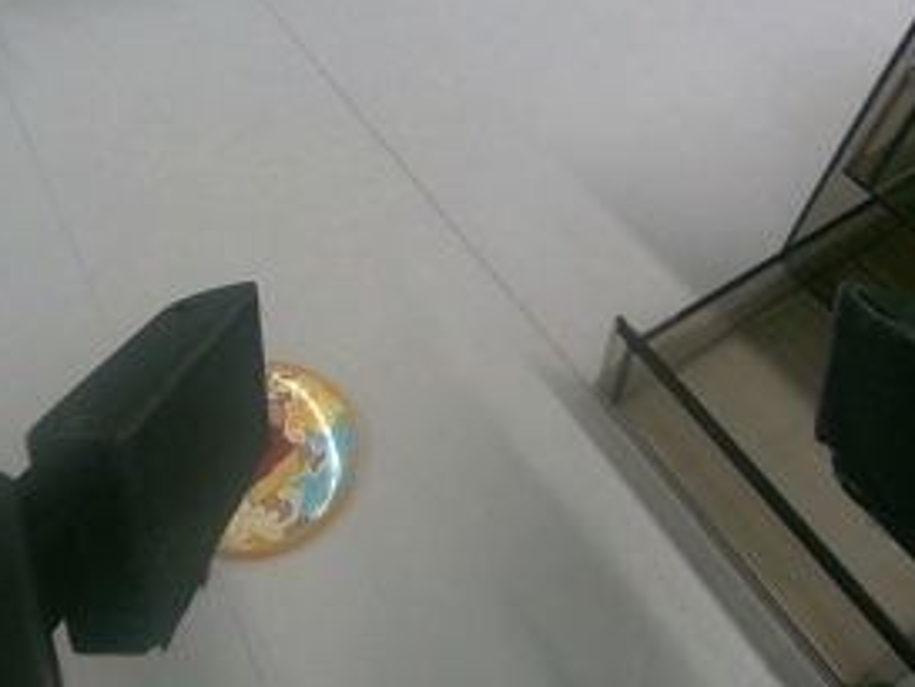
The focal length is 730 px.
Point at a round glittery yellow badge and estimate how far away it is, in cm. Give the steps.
Pixel: (299, 490)
Opposite edges: (277, 547), (322, 379)
Size in the image = √((322 - 277)² + (547 - 379)²) = 174 px
True size ≈ 3.8 cm
Distance = focal length × true size / size in the image = 730 × 3.8 / 174 = 15.9 cm
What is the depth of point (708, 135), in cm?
23.3
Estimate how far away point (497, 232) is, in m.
0.205
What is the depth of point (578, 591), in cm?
14.8
